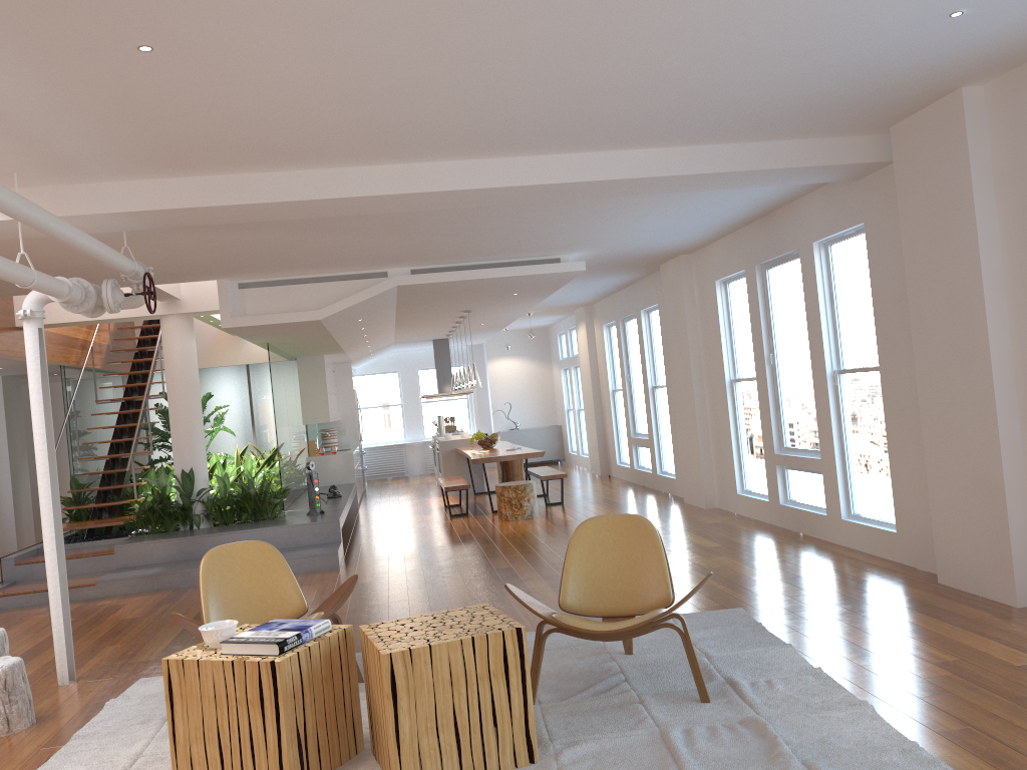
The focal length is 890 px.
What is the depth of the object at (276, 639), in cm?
348.4
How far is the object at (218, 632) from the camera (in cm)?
353.5
